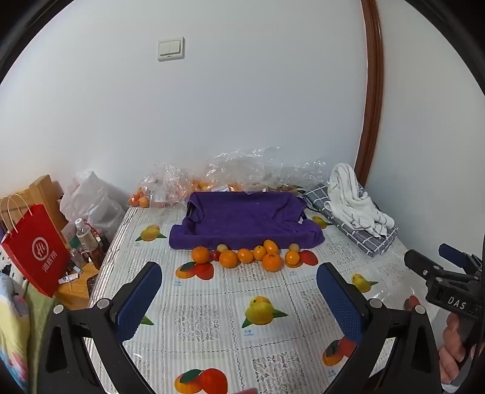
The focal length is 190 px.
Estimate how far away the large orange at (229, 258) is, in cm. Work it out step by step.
True size ≈ 3.9 cm
Edges: (219, 257), (237, 259)
Size in pixels = sqrt((237 - 219)^2 + (259 - 257)^2) = 18 px
Distance from the camera = focal length * true size / size in pixels = 190 * 3.9 / 18 = 41.2 cm
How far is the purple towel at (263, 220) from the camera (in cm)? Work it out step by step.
True size ≈ 33.9 cm
Edges: (183, 220), (312, 221)
Size in pixels = sqrt((312 - 183)^2 + (221 - 220)^2) = 129 px
Distance from the camera = focal length * true size / size in pixels = 190 * 33.9 / 129 = 49.9 cm
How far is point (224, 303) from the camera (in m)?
0.319
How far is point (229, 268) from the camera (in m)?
0.391
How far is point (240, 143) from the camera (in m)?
0.624
